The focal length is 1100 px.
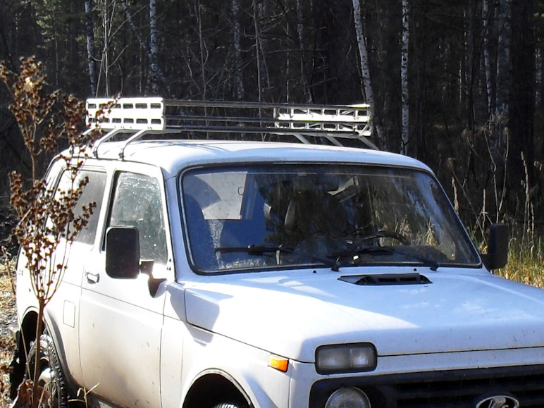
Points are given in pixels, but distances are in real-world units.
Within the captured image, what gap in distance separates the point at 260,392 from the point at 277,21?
18501 millimetres

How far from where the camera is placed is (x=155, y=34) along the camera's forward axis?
81.2 feet

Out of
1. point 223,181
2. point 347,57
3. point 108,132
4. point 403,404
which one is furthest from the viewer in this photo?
point 347,57

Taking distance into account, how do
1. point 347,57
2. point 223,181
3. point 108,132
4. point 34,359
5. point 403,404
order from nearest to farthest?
1. point 34,359
2. point 403,404
3. point 223,181
4. point 108,132
5. point 347,57

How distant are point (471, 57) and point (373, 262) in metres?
24.4

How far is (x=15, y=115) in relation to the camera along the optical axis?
277 centimetres

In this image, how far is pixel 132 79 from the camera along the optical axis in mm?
23354

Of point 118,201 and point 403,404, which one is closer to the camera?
point 403,404

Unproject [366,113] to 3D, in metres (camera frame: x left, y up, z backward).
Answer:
(-0.59, 0.56, -6.84)

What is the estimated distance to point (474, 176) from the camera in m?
17.4

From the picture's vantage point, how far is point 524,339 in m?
4.39

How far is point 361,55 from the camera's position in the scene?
622 inches

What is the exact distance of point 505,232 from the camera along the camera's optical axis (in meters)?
5.72

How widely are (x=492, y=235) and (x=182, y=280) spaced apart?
5.52 ft

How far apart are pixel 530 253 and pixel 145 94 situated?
527 inches

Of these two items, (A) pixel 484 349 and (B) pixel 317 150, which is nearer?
(A) pixel 484 349

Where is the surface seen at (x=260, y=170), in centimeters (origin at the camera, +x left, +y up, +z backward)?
(5, 16, -549)

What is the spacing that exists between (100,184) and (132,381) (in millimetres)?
1333

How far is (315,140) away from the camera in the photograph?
677 cm

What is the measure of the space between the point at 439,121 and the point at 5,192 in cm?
1126

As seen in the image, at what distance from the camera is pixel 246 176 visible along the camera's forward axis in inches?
215

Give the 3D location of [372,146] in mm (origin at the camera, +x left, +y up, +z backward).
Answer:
(-617, 349, -6717)

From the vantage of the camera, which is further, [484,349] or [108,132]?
[108,132]
